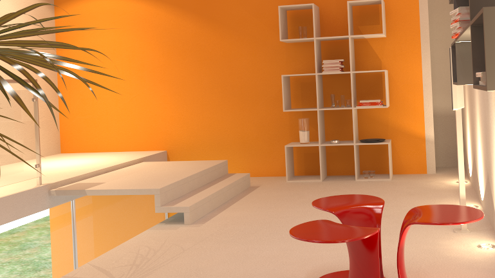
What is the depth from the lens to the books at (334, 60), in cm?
651.6
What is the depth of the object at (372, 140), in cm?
644.0
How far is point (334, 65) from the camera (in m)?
6.51
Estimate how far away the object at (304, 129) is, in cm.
658.7
